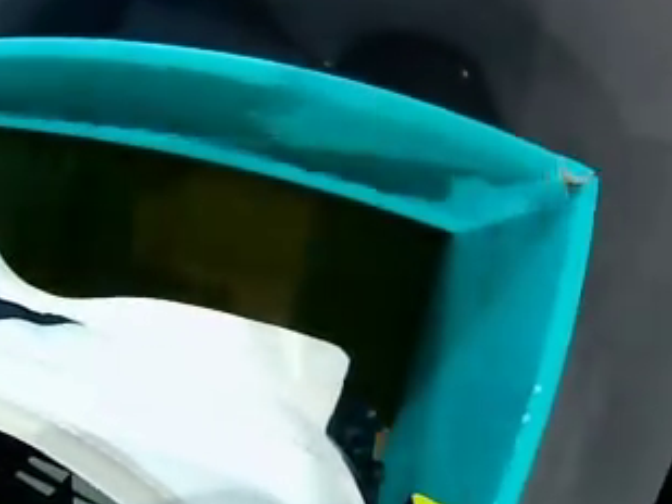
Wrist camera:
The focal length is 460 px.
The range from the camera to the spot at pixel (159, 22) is 0.252m.
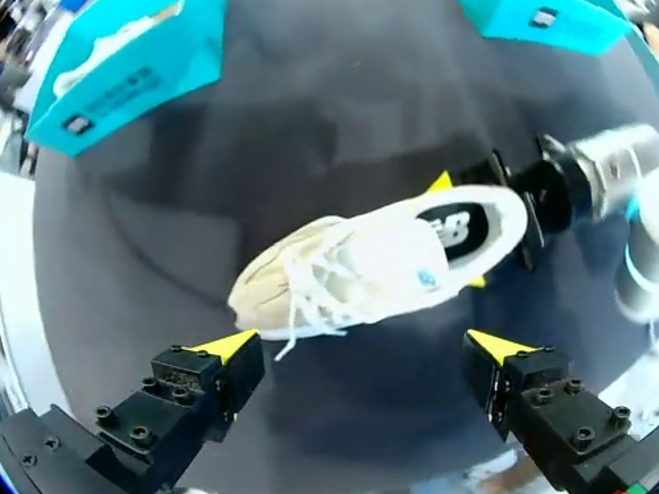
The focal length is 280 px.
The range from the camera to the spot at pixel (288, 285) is 0.233m.
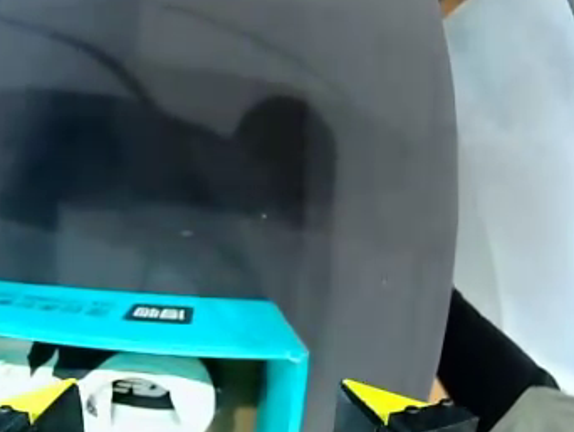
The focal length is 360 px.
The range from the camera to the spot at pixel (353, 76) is 0.387m.
